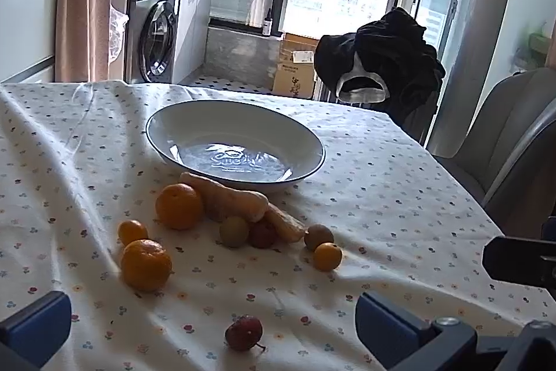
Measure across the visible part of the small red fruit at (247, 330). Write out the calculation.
Physical size: about 2.9 cm
Endpoints: (230, 349), (258, 319)
Apparent size = sqrt((258 - 230)^2 + (349 - 319)^2) = 41 px
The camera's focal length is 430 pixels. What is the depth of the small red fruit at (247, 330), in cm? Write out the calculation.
Distance = focal length * physical size / apparent size = 430 * 2.9 / 41 = 30.4 cm
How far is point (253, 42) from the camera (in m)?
2.96
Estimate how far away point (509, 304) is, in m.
0.35
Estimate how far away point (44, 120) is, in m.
0.56
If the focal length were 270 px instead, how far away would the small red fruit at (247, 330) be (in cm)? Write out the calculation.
Distance = focal length * physical size / apparent size = 270 * 2.9 / 41 = 19.1 cm
